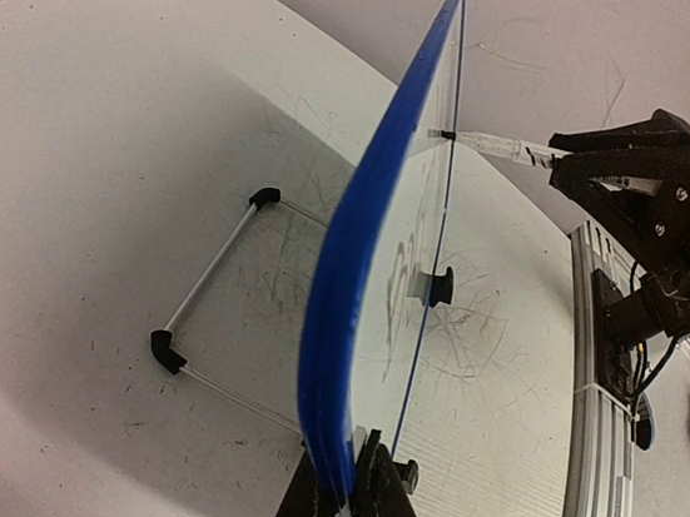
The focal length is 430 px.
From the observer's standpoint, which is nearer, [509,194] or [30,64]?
[30,64]

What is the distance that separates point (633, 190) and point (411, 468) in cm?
18.4

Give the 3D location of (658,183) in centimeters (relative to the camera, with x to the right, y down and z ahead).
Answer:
(14.7, -3.4, 16.1)

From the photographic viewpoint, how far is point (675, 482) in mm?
397

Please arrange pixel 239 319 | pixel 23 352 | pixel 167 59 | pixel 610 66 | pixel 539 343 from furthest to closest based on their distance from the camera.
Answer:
pixel 610 66, pixel 539 343, pixel 167 59, pixel 239 319, pixel 23 352

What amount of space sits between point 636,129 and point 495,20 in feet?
1.262

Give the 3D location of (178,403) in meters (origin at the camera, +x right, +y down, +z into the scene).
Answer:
(-0.089, 0.078, 0.208)

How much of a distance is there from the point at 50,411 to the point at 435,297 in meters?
0.280

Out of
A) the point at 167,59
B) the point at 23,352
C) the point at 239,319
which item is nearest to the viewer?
the point at 23,352

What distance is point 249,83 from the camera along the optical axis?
381 mm

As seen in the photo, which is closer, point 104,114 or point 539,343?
point 104,114

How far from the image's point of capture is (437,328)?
33.6cm

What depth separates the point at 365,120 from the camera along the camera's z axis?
446mm

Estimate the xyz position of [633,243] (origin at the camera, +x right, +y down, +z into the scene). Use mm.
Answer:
(140, -6, 175)

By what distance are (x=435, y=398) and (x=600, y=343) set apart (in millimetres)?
264

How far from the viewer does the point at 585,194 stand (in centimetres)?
17.3

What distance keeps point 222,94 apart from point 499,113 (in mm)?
375

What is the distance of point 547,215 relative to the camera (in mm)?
583

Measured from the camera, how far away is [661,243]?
16.8 cm

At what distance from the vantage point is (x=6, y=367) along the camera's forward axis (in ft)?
0.544

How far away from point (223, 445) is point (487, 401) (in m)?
0.213

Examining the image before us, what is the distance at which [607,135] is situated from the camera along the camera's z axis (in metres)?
0.166
